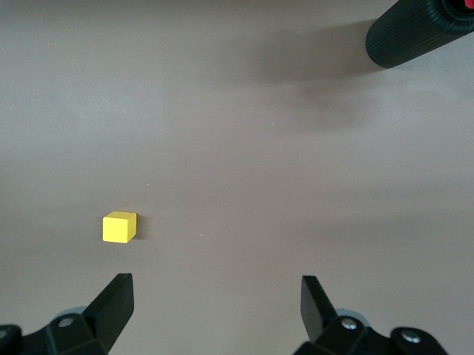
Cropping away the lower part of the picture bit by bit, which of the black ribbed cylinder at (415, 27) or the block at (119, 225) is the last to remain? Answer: The black ribbed cylinder
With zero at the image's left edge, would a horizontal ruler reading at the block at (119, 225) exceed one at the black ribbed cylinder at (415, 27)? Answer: No
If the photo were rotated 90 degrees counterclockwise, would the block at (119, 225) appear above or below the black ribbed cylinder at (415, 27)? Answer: Below
